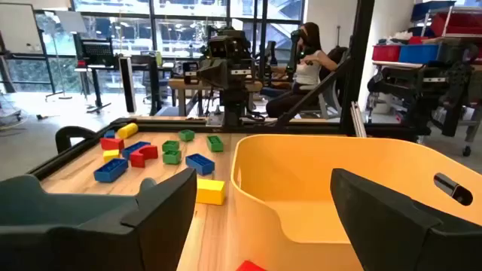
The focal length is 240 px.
end effector to the blue block located at (198, 162) axial - 0.28 m.
the blue block located at (198, 162) lateral side - Left.
